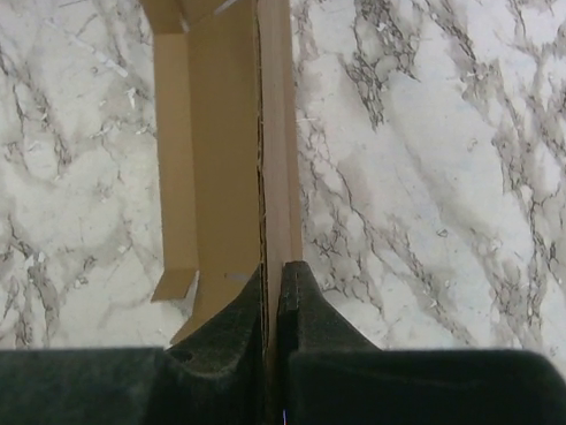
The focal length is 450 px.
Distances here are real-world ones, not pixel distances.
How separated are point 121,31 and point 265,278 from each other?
0.355 m

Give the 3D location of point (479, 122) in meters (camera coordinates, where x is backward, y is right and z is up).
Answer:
(-0.376, 0.167, 0.076)

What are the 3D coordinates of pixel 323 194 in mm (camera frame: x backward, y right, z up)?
(-376, 34, 15)

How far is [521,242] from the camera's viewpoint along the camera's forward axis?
0.365m

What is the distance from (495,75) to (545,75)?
0.145 ft

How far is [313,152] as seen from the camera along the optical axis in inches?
14.96

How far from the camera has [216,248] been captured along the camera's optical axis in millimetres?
375

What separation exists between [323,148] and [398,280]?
0.126m

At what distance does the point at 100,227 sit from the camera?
1.254 ft

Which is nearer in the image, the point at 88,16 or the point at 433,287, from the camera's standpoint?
the point at 433,287

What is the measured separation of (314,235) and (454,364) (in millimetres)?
341

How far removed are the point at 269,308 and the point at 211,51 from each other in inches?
12.84

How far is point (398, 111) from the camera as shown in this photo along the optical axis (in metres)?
0.380

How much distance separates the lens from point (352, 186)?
0.376m

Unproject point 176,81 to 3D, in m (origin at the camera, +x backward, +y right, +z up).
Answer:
(-0.389, -0.090, 0.111)

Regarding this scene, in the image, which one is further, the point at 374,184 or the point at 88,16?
the point at 88,16

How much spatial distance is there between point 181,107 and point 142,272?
0.141 metres

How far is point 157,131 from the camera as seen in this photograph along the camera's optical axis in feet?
1.243

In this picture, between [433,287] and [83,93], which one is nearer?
[433,287]

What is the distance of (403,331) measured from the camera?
1.191ft

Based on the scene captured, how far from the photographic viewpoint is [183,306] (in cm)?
37.3
